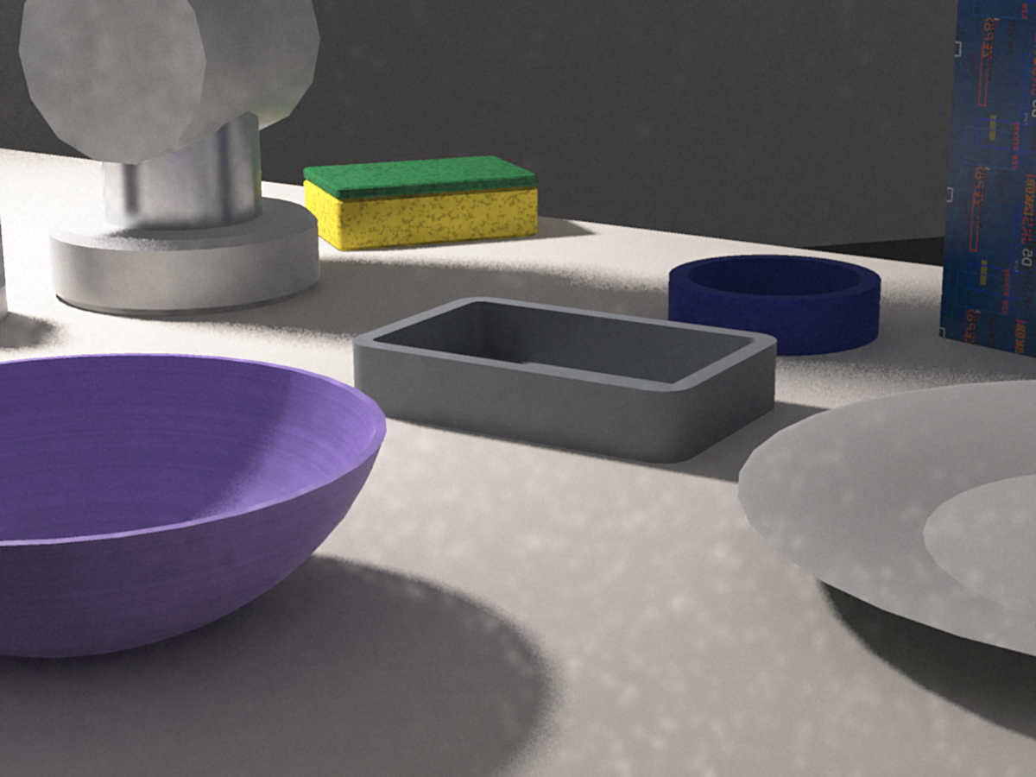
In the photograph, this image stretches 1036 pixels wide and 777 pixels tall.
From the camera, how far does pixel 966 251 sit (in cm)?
80.2

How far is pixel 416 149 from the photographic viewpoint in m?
3.75

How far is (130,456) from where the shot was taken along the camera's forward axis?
59.8cm

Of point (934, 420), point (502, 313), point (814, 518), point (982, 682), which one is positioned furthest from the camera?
point (502, 313)

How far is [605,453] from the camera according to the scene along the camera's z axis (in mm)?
665

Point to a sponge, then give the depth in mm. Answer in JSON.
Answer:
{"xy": [421, 202], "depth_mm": 1010}

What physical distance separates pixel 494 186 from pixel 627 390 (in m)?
0.39

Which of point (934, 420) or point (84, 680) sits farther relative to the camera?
point (934, 420)

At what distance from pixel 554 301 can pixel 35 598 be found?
0.46 meters

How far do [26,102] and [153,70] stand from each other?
2.79 meters

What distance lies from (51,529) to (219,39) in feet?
1.07

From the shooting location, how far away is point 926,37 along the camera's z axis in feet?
13.21

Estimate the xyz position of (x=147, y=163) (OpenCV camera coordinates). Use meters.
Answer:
(-0.170, -0.103, 0.872)

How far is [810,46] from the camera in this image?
3.95 meters

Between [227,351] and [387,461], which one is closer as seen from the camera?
[387,461]

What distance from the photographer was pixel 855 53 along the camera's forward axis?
398.5 centimetres

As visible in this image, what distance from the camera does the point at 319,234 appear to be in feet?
3.39

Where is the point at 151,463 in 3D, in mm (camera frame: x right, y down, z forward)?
(-115, 23, 596)
